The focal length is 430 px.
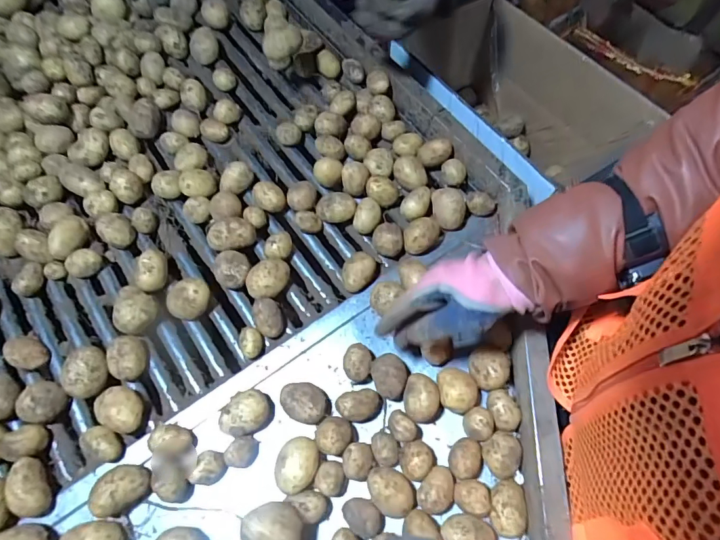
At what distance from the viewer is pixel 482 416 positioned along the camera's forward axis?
45.6 centimetres

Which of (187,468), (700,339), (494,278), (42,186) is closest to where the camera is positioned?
(700,339)

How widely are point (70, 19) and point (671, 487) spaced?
0.93m

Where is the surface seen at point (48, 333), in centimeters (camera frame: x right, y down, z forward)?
(-38.4, 7.8, 53.4)

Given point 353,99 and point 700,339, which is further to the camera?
point 353,99

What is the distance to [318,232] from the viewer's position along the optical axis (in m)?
0.60

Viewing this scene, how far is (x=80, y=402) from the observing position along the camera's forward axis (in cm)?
49.6

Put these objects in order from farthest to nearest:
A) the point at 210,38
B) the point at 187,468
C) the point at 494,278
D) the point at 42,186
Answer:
the point at 210,38
the point at 42,186
the point at 187,468
the point at 494,278

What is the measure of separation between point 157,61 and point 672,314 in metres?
0.74

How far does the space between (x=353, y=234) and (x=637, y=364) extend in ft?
1.34

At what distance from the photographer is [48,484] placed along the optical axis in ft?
1.48

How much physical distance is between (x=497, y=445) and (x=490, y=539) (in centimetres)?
8.5

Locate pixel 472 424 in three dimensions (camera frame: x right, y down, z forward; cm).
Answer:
(11.8, 16.2, 45.4)

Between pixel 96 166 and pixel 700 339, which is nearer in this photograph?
pixel 700 339

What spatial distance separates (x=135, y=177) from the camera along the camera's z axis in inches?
23.20

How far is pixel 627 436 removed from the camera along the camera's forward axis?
0.27 meters

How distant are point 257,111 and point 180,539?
22.83 inches

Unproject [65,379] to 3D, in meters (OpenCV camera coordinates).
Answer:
(-0.325, 0.121, 0.477)

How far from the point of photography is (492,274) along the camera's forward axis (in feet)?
1.32

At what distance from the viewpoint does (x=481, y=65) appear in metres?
0.91

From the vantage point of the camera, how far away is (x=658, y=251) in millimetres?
359

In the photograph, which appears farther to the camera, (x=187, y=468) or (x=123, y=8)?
(x=123, y=8)

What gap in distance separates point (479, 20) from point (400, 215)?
47.6cm
